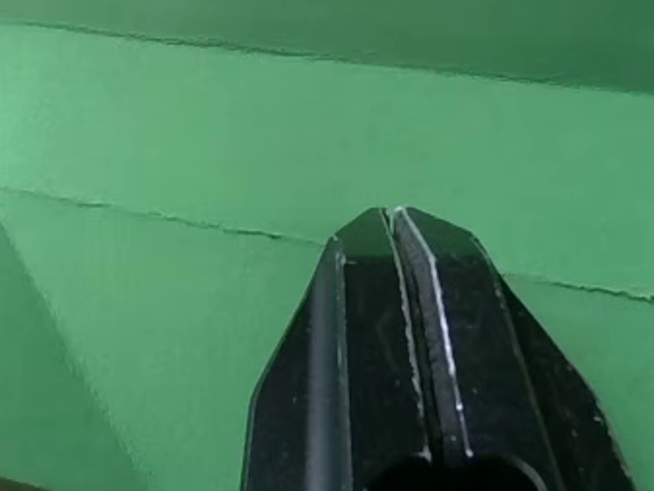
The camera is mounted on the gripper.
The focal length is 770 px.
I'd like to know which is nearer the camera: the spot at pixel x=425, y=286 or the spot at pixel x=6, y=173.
spot at pixel x=425, y=286
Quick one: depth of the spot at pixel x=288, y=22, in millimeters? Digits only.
123
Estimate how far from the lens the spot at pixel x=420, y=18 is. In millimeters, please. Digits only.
121
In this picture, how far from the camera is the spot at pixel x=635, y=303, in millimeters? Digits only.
99
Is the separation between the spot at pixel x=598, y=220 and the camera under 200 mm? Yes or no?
yes
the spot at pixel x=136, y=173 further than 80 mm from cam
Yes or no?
yes
